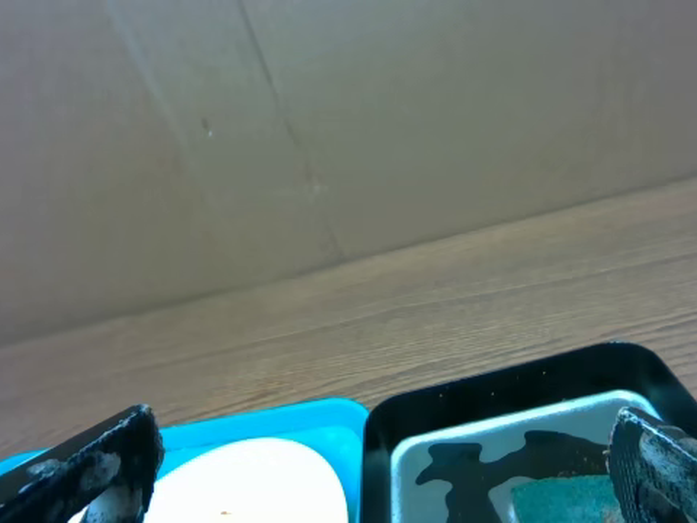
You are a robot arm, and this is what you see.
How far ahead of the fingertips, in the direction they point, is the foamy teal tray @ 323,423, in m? 0.218
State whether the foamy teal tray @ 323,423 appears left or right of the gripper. left
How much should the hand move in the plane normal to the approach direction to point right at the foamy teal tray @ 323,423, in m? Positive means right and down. (-0.049, 0.206)
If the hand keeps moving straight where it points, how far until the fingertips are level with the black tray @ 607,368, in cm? 18.0
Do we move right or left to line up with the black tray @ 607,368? right
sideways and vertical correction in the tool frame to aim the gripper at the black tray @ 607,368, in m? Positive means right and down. (0.147, 0.122)
